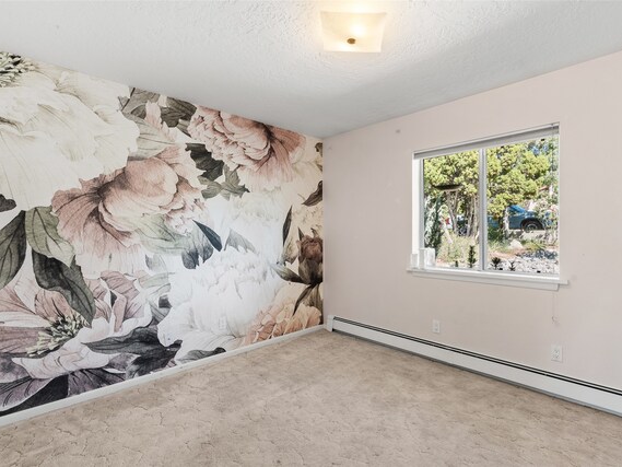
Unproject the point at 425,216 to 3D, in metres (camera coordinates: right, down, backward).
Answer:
(1.18, -0.18, -3.41)

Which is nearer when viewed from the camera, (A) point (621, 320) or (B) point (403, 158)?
(A) point (621, 320)

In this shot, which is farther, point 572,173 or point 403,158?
point 403,158

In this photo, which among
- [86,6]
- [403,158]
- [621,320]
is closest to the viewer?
[86,6]

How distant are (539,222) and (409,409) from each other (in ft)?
5.88

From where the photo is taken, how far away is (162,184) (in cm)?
292

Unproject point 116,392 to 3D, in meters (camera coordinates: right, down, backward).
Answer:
(-1.51, 1.23, -2.62)

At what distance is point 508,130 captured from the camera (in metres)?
2.68

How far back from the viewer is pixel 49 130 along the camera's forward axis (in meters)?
2.37

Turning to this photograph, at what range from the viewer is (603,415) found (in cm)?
219

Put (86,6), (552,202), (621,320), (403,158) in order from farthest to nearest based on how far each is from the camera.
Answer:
(403,158)
(552,202)
(621,320)
(86,6)

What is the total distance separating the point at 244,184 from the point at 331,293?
1.72 m

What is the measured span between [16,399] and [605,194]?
417 centimetres

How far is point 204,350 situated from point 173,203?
1394 millimetres

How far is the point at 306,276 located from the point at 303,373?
136 centimetres

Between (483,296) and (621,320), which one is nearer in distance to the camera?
(621,320)

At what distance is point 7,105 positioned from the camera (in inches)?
87.2

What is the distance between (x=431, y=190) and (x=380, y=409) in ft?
6.86

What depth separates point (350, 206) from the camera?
12.9ft

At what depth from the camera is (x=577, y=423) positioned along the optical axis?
2095 millimetres

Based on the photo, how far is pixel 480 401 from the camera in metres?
2.38

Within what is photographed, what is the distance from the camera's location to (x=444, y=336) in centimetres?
309

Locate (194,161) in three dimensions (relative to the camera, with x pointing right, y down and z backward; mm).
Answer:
(-1086, -671, -3119)
